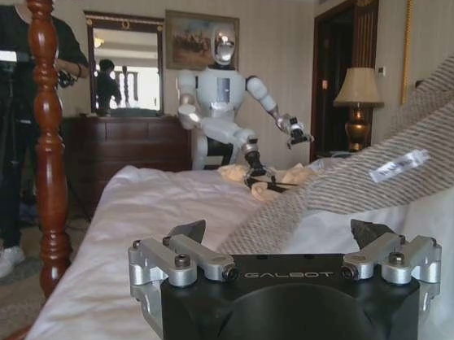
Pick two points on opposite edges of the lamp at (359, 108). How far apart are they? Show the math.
Actual span ≈ 61.9 cm
Edges: (348, 69), (367, 137)
Span in pixels = √((367 - 348)² + (137 - 69)²) = 71 px
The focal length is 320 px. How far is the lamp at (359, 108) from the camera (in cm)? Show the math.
Distance = focal length × actual span / span in pixels = 320 × 61.9 / 71 = 279.0 cm
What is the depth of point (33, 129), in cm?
184.2
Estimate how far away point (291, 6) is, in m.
3.853
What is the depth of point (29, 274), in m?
1.882
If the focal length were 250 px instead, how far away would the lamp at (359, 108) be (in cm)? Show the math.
Distance = focal length × actual span / span in pixels = 250 × 61.9 / 71 = 218.0 cm
